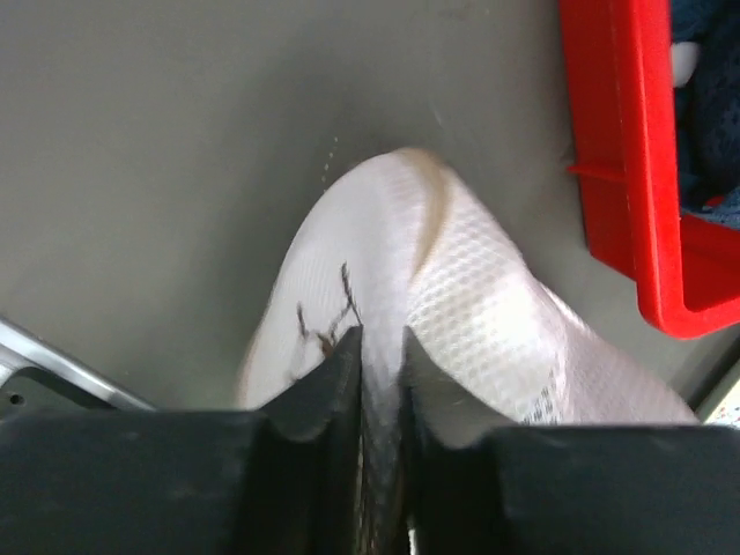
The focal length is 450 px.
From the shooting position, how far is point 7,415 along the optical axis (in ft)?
0.760

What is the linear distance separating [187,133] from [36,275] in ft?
0.339

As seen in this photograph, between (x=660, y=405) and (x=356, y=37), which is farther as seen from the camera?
(x=356, y=37)

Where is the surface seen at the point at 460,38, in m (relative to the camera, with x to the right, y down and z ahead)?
(0.041, -0.116, 0.217)

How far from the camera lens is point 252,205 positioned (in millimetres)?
226

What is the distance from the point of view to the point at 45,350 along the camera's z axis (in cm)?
23.0

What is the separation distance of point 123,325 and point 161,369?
3.1cm

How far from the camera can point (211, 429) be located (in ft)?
0.110

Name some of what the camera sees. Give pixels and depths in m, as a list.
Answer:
- hard-edged red plastic bin [624,174]: 0.182 m

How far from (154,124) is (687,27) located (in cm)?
23.7

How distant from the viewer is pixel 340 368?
10.3 cm

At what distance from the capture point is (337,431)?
0.069 metres

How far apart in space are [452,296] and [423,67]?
0.424ft

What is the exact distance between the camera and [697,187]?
0.648 feet

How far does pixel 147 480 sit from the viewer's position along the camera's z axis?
0.103 feet

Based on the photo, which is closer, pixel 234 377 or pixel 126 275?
pixel 126 275

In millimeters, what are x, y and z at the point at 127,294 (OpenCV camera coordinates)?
(-127, 8, 229)

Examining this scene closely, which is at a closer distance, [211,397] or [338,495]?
[338,495]
